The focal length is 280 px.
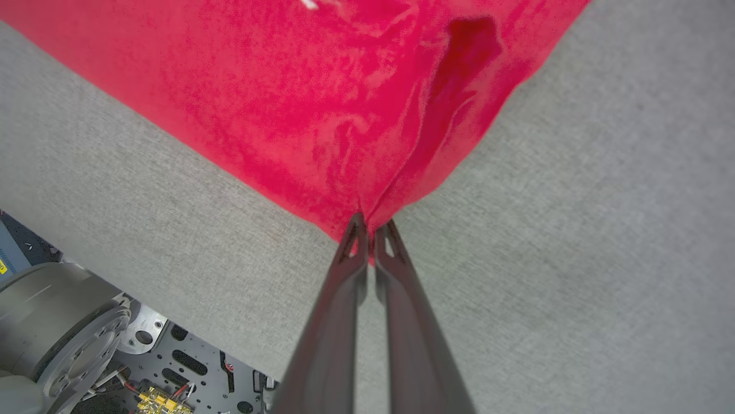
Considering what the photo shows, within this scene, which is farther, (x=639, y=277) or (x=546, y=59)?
(x=639, y=277)

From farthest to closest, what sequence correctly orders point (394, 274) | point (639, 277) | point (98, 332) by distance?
point (98, 332) → point (639, 277) → point (394, 274)

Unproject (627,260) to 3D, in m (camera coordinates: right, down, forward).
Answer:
(0.117, 0.025, 0.121)

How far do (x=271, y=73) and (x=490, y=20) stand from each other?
7.9 centimetres

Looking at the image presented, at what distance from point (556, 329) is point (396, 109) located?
129 millimetres

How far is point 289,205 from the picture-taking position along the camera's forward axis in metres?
0.120

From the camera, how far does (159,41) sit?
0.104 metres

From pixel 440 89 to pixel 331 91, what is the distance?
1.56 inches

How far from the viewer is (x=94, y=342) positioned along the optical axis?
1.053 ft

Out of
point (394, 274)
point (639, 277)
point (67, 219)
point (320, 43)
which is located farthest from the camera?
point (67, 219)

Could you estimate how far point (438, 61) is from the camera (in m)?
0.096

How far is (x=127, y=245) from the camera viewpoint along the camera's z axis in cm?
14.5

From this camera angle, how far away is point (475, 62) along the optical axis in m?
0.097

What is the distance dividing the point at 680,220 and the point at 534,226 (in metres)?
0.065

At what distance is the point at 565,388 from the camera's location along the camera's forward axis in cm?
14.6

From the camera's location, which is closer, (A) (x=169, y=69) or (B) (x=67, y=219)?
(A) (x=169, y=69)

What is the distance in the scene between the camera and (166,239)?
5.49 inches

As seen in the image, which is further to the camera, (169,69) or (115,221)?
(115,221)

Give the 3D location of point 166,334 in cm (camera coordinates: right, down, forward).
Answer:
(-30.7, 20.1, 42.5)

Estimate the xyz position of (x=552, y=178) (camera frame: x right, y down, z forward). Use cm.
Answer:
(7.6, -1.0, 11.3)

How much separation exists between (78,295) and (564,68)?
0.490 meters

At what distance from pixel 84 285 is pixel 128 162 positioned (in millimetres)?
332

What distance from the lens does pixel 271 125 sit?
111 mm
